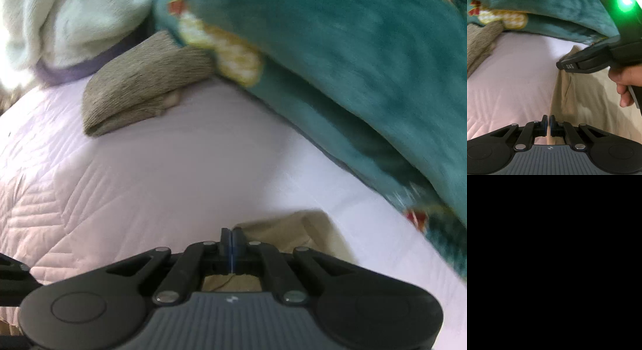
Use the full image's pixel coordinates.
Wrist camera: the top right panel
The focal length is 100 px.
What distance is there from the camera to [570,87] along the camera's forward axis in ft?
0.83

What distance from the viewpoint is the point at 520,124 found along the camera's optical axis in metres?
0.20

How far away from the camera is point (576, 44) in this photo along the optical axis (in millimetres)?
345

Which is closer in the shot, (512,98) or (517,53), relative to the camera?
(512,98)

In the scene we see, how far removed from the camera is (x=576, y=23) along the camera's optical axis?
26.5cm

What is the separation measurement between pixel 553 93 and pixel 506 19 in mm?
294

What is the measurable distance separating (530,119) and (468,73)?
228 millimetres

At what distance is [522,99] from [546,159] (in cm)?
18.9

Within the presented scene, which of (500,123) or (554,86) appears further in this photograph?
(554,86)

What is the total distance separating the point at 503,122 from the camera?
0.19m

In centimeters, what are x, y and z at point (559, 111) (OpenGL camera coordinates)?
(1.1, -5.4, -22.4)

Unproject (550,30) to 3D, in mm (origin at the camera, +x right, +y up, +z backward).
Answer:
(-13, 192, -303)

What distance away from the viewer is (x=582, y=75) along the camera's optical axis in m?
0.28

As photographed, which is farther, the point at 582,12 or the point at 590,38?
the point at 590,38

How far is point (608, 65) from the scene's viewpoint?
0.270 feet

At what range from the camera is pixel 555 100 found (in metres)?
0.23

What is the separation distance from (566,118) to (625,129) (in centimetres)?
18.9
